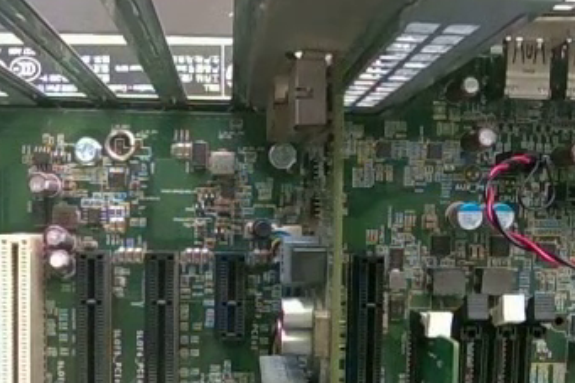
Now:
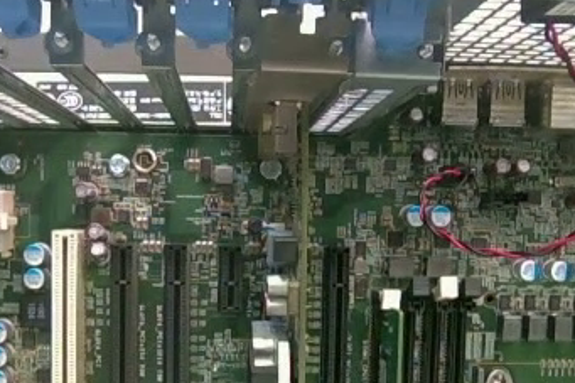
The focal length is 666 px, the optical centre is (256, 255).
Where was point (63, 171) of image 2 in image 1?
[16, 158]
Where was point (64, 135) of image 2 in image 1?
[19, 113]
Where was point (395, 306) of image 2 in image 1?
[445, 333]
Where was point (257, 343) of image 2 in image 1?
out of view
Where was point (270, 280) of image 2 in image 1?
[287, 306]
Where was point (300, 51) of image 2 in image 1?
out of view
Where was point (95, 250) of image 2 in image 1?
[55, 260]
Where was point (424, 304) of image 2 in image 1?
[479, 330]
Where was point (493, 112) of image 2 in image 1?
[570, 81]
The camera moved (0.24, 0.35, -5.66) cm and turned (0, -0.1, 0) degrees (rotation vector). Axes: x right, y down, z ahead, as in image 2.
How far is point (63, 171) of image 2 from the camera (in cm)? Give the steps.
Match in image 1: (16, 158)
Lens distortion: small
With the camera's turn undone = (16, 158) rotated by (0, 0.1, 0) degrees = (17, 158)
Parallax in x = 17 − 63 = -46 px
Pixels from centre = 17 − 256 = -239 px
Depth = (focal length × move right − pixels from centre × move ahead) ÷ parallax = (666 × 0.24 − (-239) × (-5.66)) ÷ (-46) = (159.84 − 1352.74) ÷ (-46) = -1192.9 ÷ (-46) = 25.9 cm
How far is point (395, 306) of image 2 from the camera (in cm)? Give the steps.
Match in image 1: (445, 333)
Lens distortion: small
With the camera's turn undone = (445, 333) rotated by (0, 0.1, 0) degrees = (446, 333)
Parallax in x = 446 − 395 = 51 px
Pixels from centre = 446 − 256 = 190 px
Depth = (focal length × move right − pixels from centre × move ahead) ÷ parallax = (666 × 0.24 − 190 × (-5.66)) ÷ 51 = (159.84 − (-1075.4)) ÷ 51 = 1235.24 ÷ 51 = 24.2 cm
